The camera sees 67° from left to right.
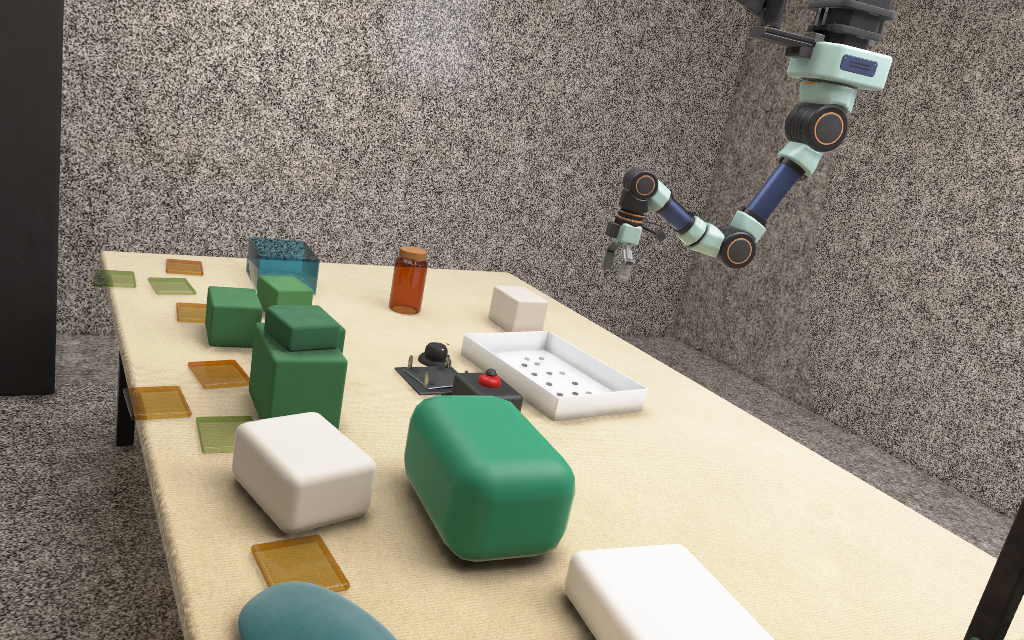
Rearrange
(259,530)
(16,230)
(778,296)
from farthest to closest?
(778,296) → (16,230) → (259,530)

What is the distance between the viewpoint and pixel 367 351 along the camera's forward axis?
2265 mm

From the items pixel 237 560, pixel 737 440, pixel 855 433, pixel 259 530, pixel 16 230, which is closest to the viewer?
pixel 237 560

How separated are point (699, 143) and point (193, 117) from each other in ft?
10.706

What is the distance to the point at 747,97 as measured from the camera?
5.228m

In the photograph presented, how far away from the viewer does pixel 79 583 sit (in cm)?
215.0

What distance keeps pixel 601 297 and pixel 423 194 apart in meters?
1.566

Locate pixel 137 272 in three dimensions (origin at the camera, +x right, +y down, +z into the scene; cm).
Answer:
(-124.6, -15.8, 256.0)

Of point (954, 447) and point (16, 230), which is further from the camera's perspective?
point (954, 447)

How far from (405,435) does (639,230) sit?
2.439ft

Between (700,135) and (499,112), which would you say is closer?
(499,112)

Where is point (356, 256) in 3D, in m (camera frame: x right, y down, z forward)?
(-0.877, -0.358, 4.342)

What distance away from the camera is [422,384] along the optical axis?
206.9cm

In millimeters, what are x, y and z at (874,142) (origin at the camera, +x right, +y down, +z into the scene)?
(2086, -1021, 4429)

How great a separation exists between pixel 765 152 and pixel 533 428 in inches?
164.18

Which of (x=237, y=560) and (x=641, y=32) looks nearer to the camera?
(x=237, y=560)

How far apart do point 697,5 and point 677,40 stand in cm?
25.1

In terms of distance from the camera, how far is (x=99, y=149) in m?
3.540

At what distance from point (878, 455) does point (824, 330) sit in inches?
32.16

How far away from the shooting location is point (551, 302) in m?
3.222

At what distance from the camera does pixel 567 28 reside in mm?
4513

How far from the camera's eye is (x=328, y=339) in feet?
5.597

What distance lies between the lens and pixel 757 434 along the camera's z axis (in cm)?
222.4
